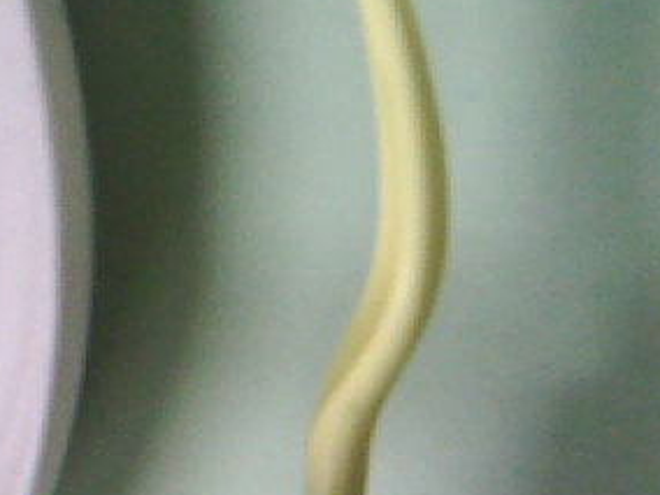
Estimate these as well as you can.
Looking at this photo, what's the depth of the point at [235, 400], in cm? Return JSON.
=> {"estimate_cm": 16.8}
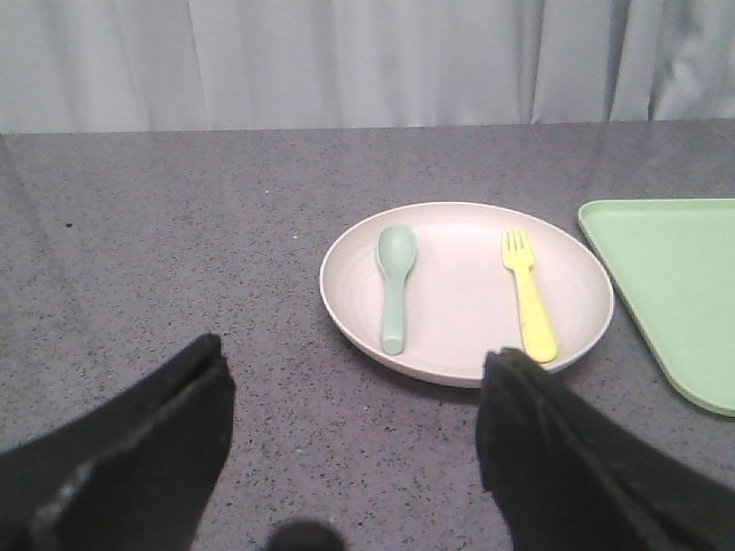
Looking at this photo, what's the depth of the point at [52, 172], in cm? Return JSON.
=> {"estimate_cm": 68.1}
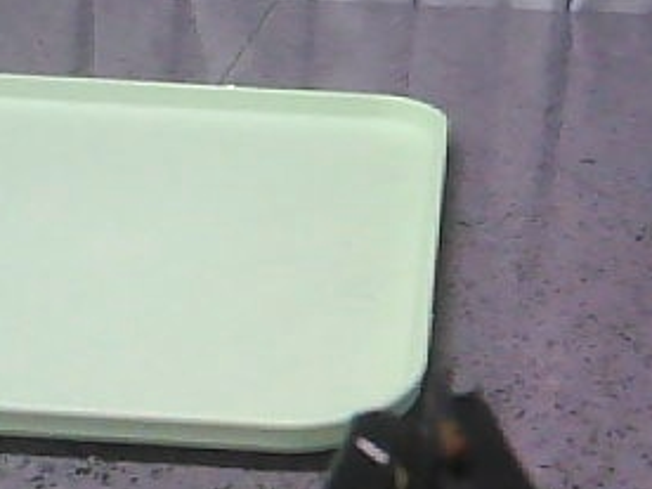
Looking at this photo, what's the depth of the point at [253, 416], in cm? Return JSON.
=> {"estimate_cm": 31.3}
